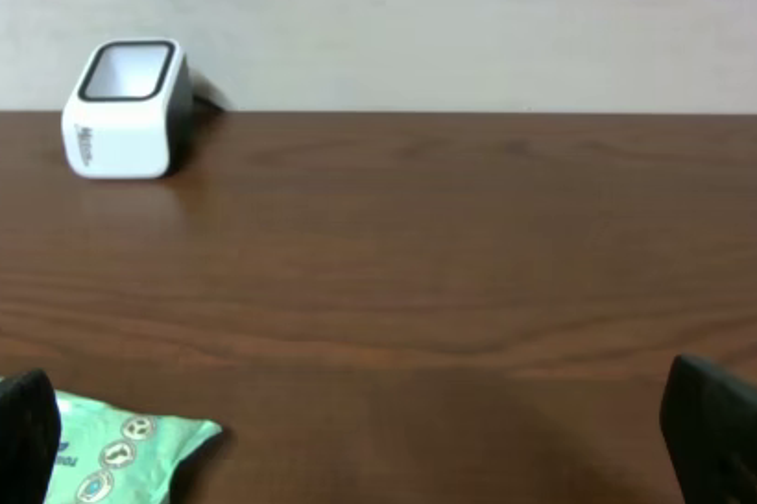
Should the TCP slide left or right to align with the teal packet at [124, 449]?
Left
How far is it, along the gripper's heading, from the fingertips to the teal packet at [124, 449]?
4.4 inches
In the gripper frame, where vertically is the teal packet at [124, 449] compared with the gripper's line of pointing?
Down: 5.1 inches
